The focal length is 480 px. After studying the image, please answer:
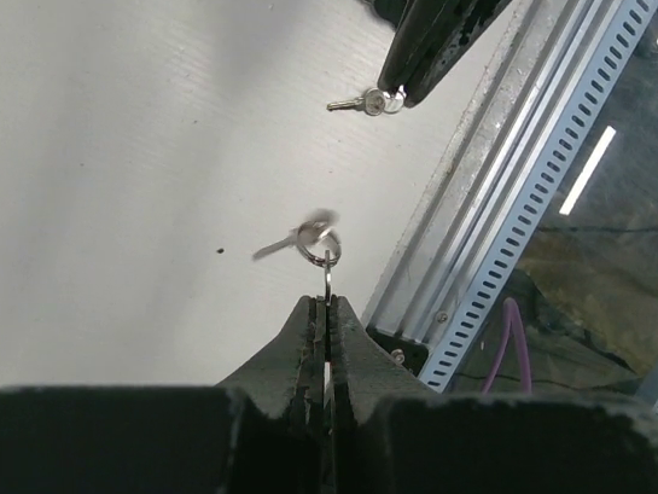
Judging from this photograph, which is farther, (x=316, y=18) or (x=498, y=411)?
(x=316, y=18)

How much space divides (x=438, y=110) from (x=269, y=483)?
35.5cm

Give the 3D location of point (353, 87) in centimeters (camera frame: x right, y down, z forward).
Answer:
(1.7, -11.4, 33.9)

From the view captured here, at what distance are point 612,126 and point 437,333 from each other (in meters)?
0.250

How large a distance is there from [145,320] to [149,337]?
1.4 centimetres

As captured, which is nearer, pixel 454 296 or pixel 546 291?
pixel 454 296

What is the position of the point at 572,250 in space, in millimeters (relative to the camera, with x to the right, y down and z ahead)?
(242, 4, 468)

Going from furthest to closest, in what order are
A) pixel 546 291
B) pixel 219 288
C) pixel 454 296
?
pixel 546 291, pixel 454 296, pixel 219 288

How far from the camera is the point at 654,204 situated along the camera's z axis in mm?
486

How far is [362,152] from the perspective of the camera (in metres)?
0.358

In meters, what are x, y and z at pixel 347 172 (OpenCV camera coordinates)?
(0.014, -0.056, 0.358)

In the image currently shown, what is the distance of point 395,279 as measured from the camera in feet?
1.333

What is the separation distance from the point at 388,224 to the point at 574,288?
23.7cm

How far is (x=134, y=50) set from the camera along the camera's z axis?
28.7 centimetres

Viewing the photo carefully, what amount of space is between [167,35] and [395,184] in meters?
0.192

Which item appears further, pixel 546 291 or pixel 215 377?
pixel 546 291

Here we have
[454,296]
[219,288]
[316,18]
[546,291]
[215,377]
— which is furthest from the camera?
[546,291]

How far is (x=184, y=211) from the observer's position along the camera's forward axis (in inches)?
12.89

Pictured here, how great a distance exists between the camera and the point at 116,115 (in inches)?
11.59

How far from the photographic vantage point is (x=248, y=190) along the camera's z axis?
13.29 inches

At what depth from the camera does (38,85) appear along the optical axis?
0.905ft

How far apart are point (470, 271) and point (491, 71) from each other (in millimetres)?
170

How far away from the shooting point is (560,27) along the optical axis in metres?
0.383
